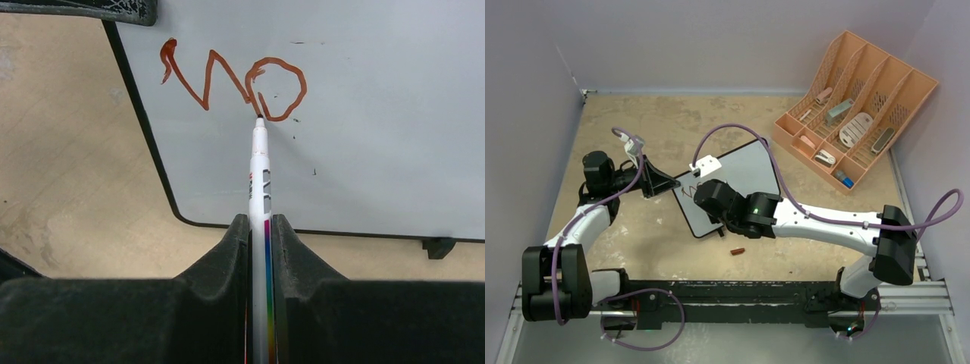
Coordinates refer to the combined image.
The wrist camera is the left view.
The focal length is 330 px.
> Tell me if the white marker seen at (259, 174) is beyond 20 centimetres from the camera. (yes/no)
no
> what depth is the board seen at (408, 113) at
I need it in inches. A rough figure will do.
Maybe 7 inches.
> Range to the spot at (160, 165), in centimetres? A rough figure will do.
23 centimetres or so.
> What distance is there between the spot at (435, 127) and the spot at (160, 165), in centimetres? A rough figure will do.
Somewhere around 17 centimetres.
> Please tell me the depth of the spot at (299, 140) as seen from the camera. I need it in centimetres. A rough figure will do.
That's 20 centimetres.
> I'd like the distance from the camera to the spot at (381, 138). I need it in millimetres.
That's 191 millimetres.
